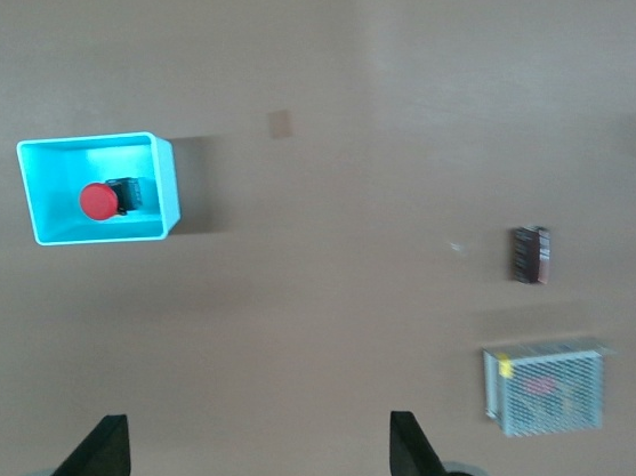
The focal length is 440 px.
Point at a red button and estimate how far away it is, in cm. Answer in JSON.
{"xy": [99, 202], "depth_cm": 44.4}
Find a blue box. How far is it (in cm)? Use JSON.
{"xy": [59, 168], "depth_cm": 50.0}
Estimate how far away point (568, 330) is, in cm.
52.6
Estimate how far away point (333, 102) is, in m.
0.48
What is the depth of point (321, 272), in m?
0.53
